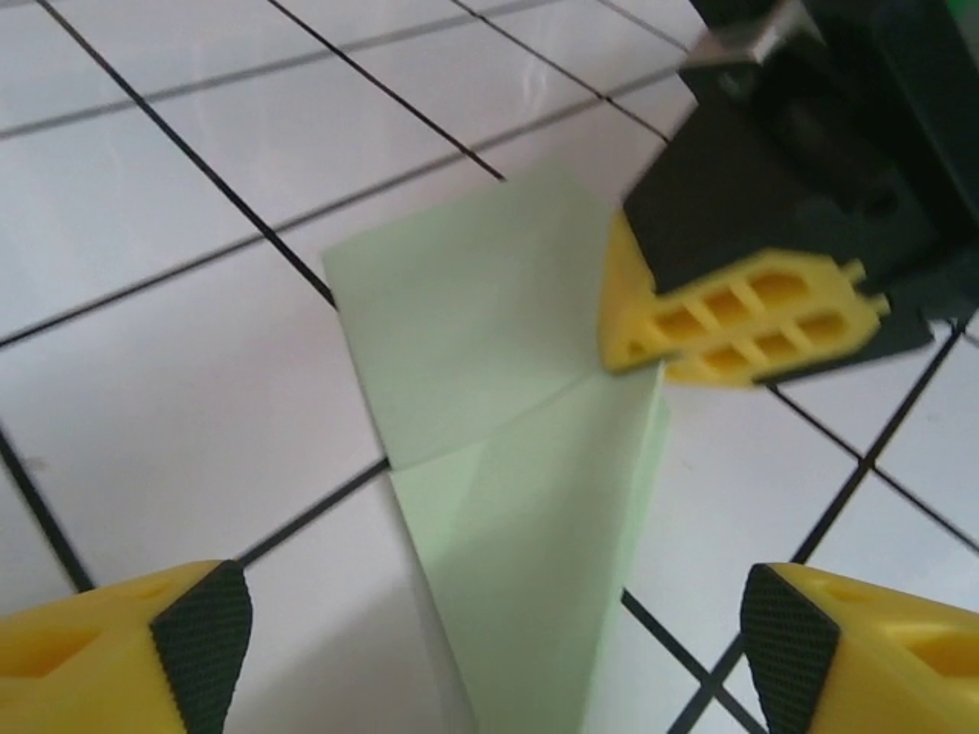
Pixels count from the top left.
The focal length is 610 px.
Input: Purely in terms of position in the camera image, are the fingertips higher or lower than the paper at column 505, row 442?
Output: Lower.
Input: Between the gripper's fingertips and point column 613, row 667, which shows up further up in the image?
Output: The gripper's fingertips.
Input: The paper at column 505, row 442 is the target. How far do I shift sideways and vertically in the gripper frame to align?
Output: Right: 4 millimetres; down: 28 millimetres.
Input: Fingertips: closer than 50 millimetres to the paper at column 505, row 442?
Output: No.
